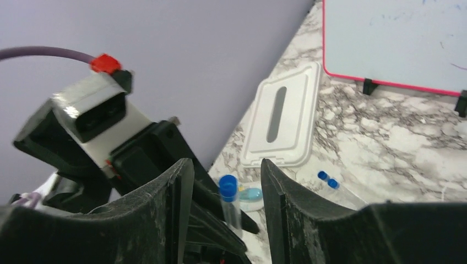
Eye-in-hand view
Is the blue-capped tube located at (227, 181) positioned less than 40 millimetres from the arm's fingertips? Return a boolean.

True

